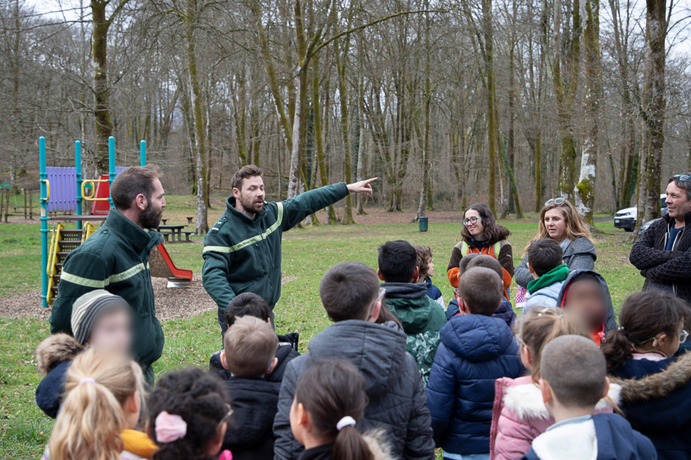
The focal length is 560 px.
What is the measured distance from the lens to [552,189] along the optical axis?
42.4m

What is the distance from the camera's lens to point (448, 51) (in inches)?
1111

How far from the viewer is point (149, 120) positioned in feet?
171

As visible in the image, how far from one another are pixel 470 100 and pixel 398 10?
1536 cm

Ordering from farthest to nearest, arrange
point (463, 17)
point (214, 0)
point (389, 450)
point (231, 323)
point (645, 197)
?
point (463, 17)
point (214, 0)
point (645, 197)
point (231, 323)
point (389, 450)

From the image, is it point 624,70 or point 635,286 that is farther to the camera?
point 624,70

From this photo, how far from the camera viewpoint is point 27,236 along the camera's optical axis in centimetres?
2095

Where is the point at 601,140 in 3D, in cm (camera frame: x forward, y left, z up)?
(3178, -1468, 512)

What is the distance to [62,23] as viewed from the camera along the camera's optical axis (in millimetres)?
13967

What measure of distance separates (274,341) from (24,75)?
3241cm

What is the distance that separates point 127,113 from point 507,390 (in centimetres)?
4441

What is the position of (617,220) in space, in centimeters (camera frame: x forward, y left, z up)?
(2561, -1260, 43)

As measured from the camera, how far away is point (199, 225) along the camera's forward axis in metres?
21.9

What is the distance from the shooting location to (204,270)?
13.4 ft

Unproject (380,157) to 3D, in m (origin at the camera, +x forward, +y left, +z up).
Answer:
(38.56, -2.44, 5.03)

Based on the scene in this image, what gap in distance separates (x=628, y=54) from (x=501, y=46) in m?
13.1

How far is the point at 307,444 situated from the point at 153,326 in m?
1.85

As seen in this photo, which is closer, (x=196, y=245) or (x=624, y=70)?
(x=624, y=70)

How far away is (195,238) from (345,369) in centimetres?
2021

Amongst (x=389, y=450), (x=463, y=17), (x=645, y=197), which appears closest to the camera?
(x=389, y=450)

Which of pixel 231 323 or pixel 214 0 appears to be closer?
pixel 231 323

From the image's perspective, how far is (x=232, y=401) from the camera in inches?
92.2

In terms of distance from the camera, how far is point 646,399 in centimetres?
225
